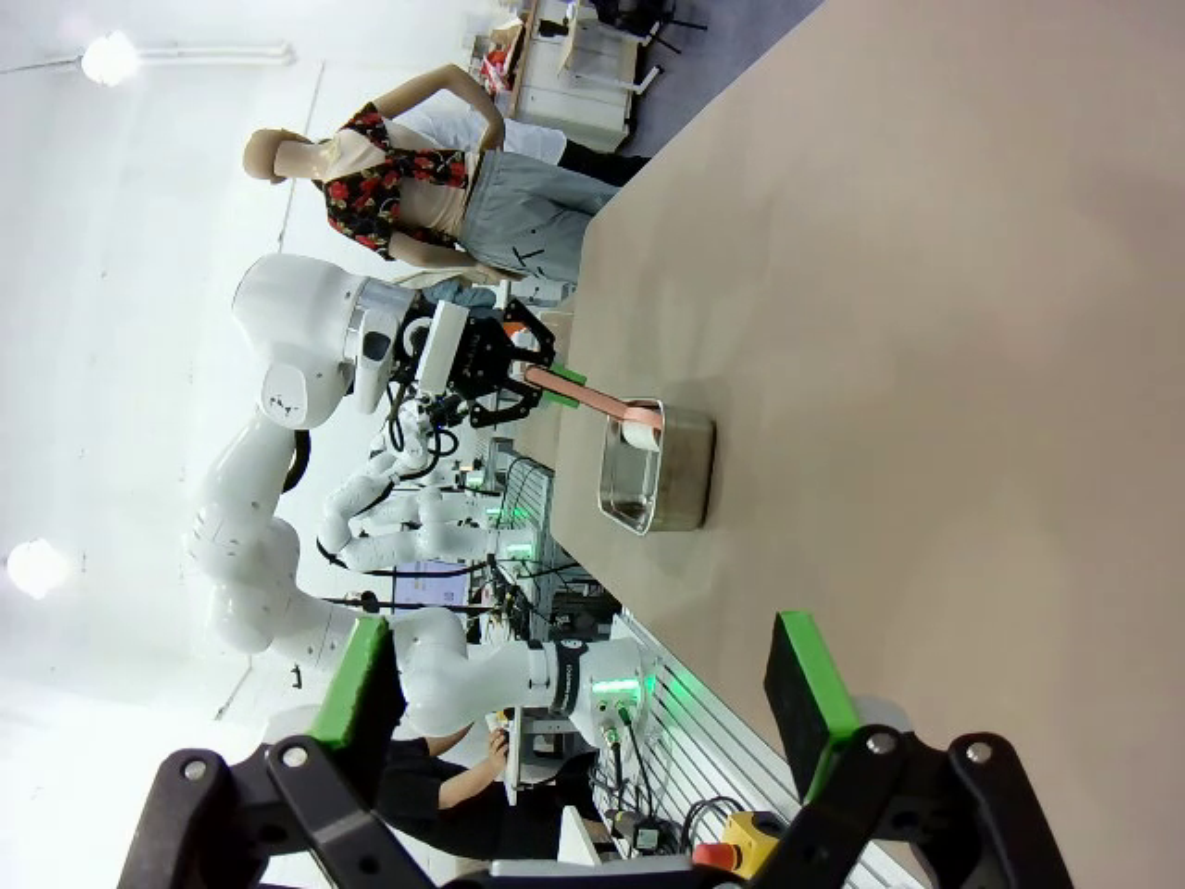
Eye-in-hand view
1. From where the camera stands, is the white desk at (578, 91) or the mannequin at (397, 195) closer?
When the white desk at (578, 91) and the mannequin at (397, 195) are compared by distance to the camera, the closer is the mannequin.
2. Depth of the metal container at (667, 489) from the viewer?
From the viewpoint of this photo, the metal container at (667, 489) is 58 cm away.
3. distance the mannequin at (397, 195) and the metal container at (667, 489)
The Euclidean distance from the mannequin at (397, 195) to the metal container at (667, 489) measures 121 cm.
